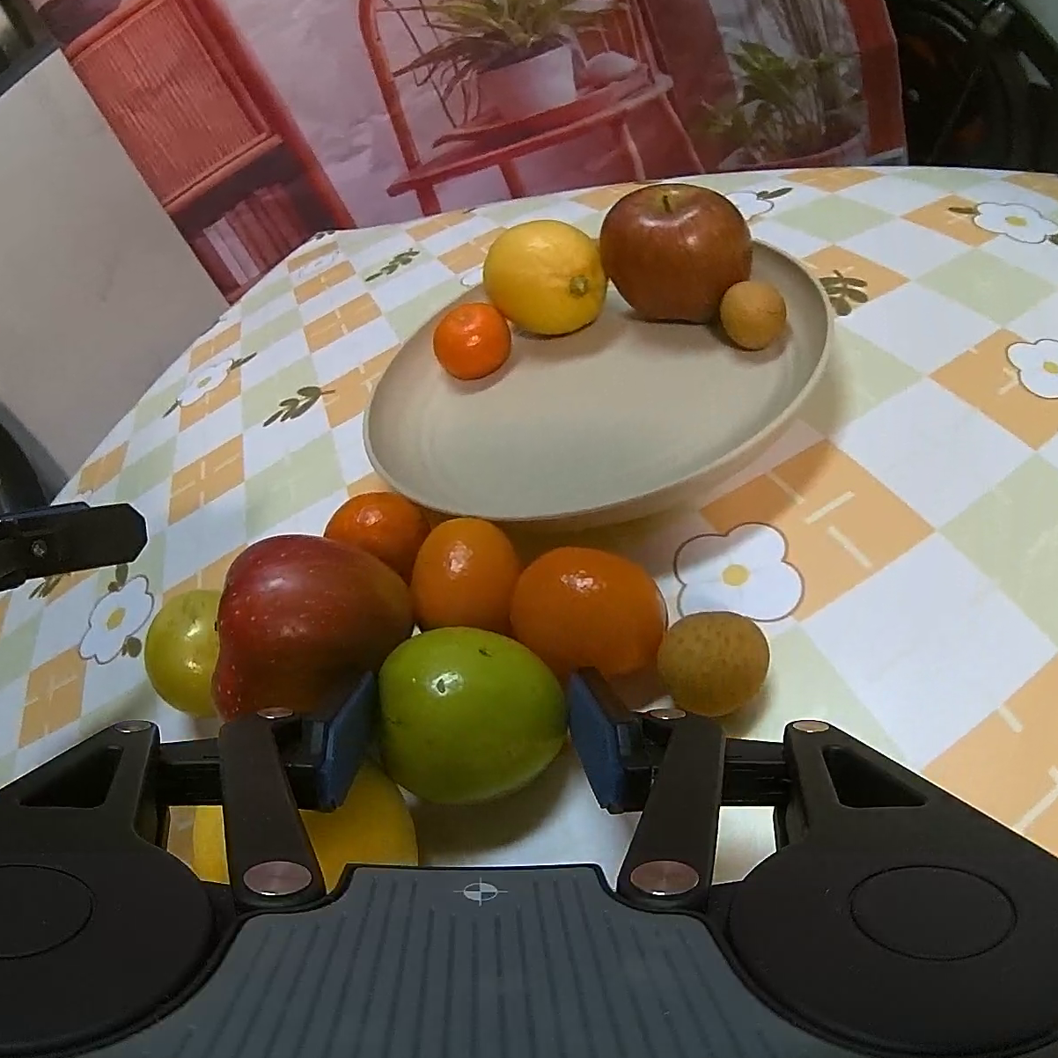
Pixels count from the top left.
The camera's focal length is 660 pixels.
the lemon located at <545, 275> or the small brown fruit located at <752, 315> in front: the small brown fruit
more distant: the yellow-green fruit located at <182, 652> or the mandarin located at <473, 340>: the mandarin
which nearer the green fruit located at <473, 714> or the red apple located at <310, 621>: the green fruit
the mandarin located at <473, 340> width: 0.037 meters
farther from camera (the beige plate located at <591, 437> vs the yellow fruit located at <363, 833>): the beige plate
